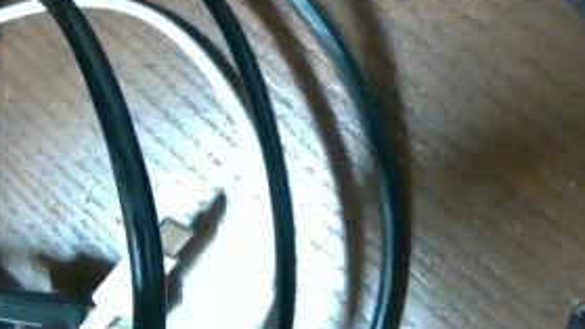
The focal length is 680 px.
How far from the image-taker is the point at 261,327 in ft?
0.49

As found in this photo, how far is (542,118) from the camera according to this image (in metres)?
0.13

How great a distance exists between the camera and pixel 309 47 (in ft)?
0.47

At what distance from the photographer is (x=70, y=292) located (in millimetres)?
167

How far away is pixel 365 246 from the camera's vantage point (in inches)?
5.58

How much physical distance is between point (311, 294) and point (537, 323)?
46 mm

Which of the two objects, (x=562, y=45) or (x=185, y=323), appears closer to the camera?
(x=562, y=45)

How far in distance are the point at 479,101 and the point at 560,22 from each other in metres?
0.02

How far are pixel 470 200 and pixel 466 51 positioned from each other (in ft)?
0.10

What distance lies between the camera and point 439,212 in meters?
0.14

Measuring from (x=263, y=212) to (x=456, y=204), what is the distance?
0.134 feet

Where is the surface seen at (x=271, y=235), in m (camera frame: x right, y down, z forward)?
(-0.004, 0.015, 0.148)

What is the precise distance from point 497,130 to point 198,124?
6.4cm

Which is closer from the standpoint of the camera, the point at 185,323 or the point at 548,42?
the point at 548,42

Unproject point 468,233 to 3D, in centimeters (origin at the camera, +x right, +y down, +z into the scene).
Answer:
(3.5, 1.4, 13.5)

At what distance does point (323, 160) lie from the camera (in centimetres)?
14.3

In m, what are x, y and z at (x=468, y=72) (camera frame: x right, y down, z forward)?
(0.034, -0.018, 0.132)

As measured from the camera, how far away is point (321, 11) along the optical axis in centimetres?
13.9

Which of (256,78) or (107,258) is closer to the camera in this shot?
(256,78)

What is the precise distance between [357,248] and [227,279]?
0.101ft

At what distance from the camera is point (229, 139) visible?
0.490 ft
